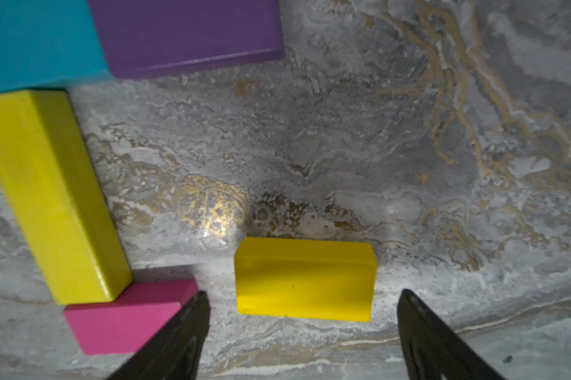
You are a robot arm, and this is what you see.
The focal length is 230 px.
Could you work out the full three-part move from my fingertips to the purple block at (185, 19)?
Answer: left 4.1 cm, up 9.6 cm and forward 2.8 cm
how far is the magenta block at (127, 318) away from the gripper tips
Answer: around 8.9 cm
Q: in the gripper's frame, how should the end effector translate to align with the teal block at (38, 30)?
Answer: left 9.4 cm and up 9.3 cm
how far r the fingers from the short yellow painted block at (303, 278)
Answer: around 1.0 cm
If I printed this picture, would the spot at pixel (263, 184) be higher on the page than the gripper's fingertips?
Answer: yes
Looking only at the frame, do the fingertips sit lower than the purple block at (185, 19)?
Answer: yes
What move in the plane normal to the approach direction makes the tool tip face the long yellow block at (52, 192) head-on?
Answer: left 10.6 cm and up 3.8 cm
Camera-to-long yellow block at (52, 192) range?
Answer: around 9.6 cm
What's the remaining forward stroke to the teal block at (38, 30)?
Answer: around 2.9 cm
